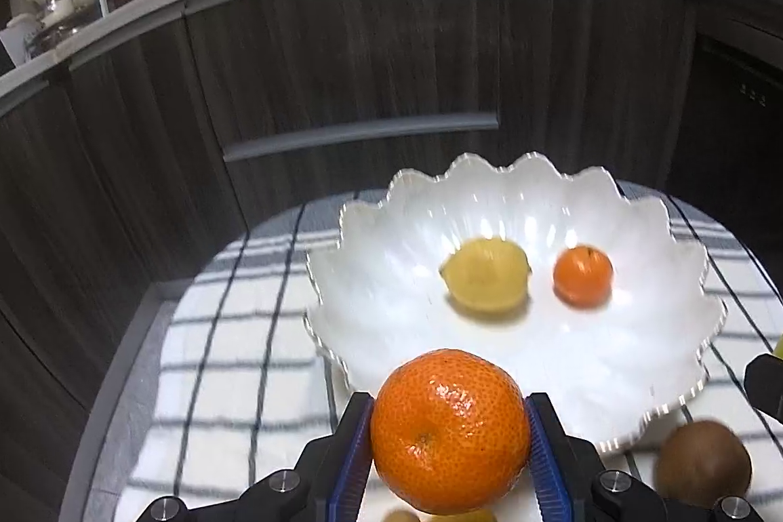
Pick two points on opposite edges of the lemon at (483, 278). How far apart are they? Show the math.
Real span ≈ 6.2 cm
Edge pixels: (442, 278), (529, 278)
Span in pixels = 529 − 442 = 87 px
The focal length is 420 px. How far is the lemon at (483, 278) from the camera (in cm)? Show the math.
Distance = focal length × real span / span in pixels = 420 × 6.2 / 87 = 29.9 cm
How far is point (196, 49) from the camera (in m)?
0.59
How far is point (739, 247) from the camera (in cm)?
37.4
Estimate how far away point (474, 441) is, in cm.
9.6
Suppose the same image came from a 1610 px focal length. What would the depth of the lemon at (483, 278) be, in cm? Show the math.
Distance = focal length × real span / span in pixels = 1610 × 6.2 / 87 = 114.7 cm
